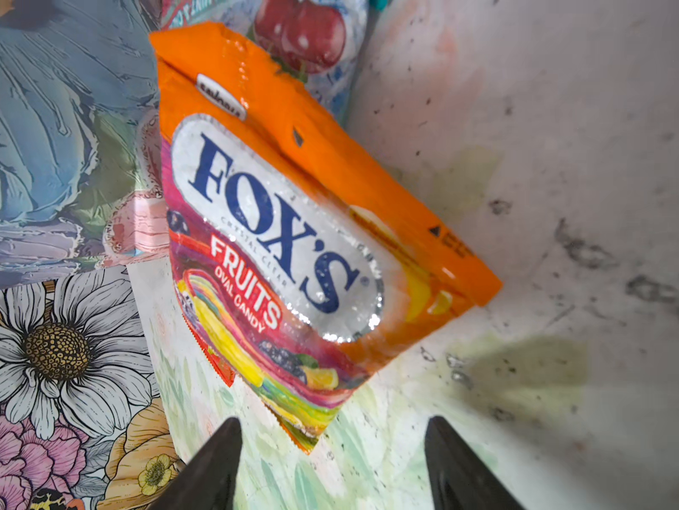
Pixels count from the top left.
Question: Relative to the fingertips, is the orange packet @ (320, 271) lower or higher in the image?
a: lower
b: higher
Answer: b: higher

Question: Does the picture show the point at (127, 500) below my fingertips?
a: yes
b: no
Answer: a: yes

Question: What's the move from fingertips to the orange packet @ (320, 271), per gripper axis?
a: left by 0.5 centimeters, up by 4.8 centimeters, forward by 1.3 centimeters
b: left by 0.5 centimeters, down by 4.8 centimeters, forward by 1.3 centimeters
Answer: a: left by 0.5 centimeters, up by 4.8 centimeters, forward by 1.3 centimeters

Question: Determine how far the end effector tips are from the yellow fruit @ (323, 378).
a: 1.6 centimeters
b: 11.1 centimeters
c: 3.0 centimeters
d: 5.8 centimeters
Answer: a: 1.6 centimeters

